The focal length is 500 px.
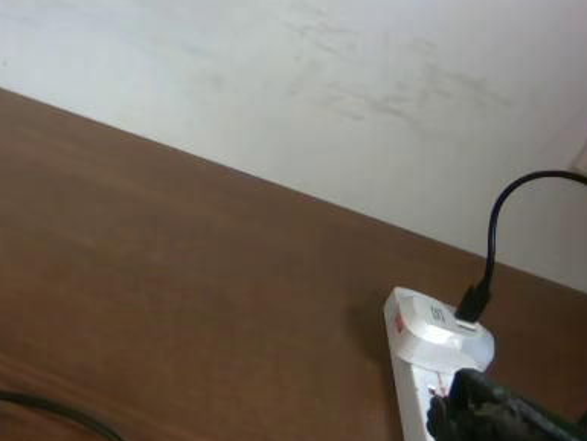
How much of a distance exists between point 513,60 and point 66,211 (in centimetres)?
48.9

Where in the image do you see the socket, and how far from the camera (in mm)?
[424, 377], 371 mm

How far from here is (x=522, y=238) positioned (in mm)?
667

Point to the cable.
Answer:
(83, 418)

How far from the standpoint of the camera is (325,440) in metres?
0.32

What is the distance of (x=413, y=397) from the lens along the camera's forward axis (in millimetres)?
357

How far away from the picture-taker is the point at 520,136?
0.61 meters

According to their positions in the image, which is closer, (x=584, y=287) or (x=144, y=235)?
(x=144, y=235)

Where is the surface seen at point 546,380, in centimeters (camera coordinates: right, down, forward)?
(22.1, 14.2, 48.2)

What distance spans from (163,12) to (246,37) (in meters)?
0.10

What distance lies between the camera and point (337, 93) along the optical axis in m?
0.59

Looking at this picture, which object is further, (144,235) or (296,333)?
(144,235)

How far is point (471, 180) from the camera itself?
24.93 inches

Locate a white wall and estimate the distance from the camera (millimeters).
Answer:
[263, 26], 552 millimeters

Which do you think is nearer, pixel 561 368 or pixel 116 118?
pixel 561 368

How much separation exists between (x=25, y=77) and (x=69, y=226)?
0.982 ft

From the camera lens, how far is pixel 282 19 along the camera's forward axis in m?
0.55

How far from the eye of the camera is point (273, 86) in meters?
0.58

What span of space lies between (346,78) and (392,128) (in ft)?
0.27

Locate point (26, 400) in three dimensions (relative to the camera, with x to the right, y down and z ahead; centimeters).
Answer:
(-14.7, 10.0, 25.5)
